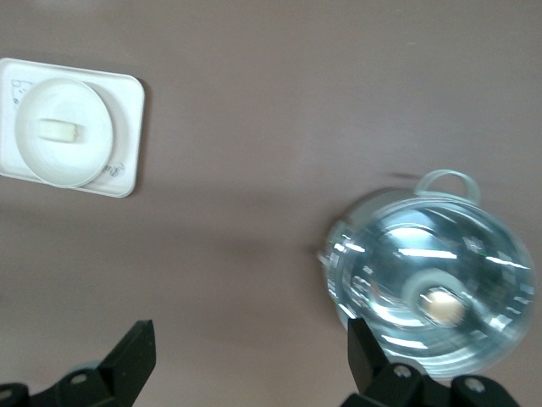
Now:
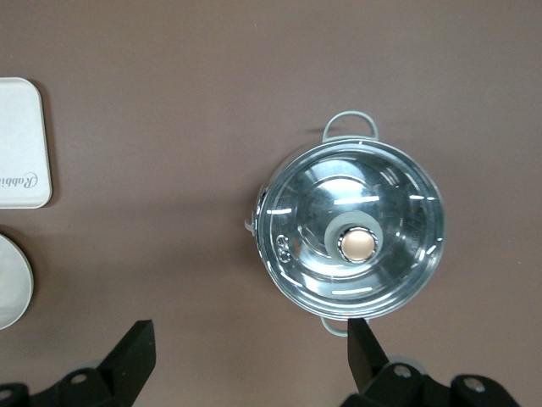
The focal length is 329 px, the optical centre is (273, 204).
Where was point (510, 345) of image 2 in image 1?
out of view
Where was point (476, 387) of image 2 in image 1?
on the gripper
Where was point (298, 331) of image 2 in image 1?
[341, 367]
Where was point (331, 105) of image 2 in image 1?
[422, 154]
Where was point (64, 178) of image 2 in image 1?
[149, 174]
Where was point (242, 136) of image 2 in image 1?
[327, 167]
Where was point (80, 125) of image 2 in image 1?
[174, 127]
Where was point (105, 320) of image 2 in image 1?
[156, 315]
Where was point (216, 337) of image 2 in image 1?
[259, 354]
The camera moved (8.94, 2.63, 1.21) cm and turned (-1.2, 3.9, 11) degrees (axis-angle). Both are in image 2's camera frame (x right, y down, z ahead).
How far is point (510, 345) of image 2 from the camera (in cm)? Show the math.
Match in image 1: out of view, so can't triangulate
Depth by eye ≈ 56.8 cm
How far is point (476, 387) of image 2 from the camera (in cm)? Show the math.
Match in image 1: it moves with the camera, so can't triangulate
Depth by eye ≈ 9.3 cm
